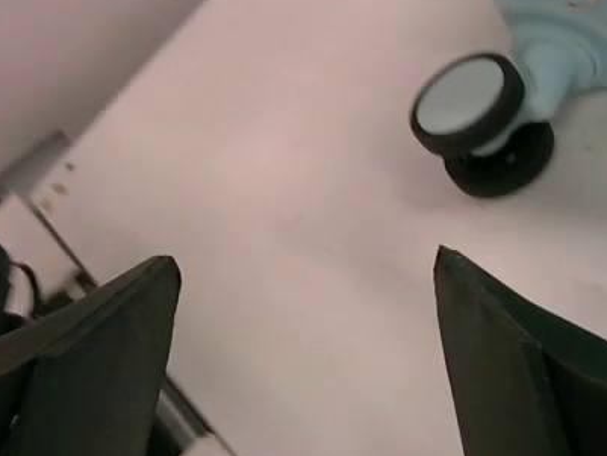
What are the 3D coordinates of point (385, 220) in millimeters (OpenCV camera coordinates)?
(44, -4, 320)

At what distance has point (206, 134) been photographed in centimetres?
46.8

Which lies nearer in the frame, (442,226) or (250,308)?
(442,226)

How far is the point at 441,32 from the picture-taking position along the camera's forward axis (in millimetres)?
379

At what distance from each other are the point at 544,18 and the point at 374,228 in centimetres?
13.3

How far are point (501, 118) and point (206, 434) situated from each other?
210mm

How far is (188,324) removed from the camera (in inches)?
14.14

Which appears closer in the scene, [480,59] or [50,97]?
[480,59]

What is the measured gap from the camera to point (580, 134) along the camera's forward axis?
28.1 cm

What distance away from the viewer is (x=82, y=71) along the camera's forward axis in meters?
0.622

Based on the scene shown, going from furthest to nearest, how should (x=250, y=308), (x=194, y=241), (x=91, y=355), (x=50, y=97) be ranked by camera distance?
(x=50, y=97) → (x=194, y=241) → (x=250, y=308) → (x=91, y=355)

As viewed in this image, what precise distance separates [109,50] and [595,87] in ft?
1.651

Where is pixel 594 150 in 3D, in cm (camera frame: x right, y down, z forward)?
(13.6, -3.6, 27.2)

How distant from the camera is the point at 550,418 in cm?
7.5

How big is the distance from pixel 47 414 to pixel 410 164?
0.893 ft

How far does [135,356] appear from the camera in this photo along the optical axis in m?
0.119

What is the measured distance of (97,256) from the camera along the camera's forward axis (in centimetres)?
45.5

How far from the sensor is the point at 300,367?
29.9cm

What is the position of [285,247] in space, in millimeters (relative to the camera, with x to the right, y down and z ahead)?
(-10, 11, 351)

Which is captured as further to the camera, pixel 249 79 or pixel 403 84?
pixel 249 79

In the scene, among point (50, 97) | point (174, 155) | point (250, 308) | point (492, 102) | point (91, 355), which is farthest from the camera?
point (50, 97)

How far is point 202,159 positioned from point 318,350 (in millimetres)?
206

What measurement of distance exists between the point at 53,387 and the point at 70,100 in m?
0.604
